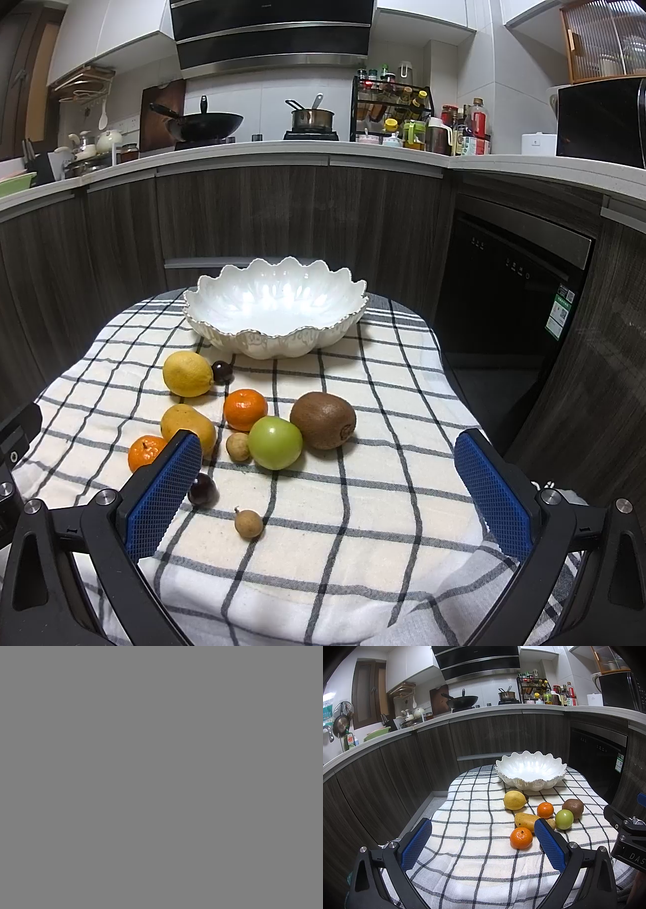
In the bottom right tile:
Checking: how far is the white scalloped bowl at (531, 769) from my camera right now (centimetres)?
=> Its depth is about 53.5 cm.
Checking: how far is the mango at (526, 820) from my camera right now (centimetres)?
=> Its depth is about 25.7 cm.
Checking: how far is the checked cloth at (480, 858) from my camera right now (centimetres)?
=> Its depth is about 22.3 cm.
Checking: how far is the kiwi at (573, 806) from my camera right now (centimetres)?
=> Its depth is about 24.9 cm.
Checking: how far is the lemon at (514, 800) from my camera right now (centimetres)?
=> Its depth is about 31.8 cm.
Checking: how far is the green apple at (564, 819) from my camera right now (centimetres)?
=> Its depth is about 22.9 cm.
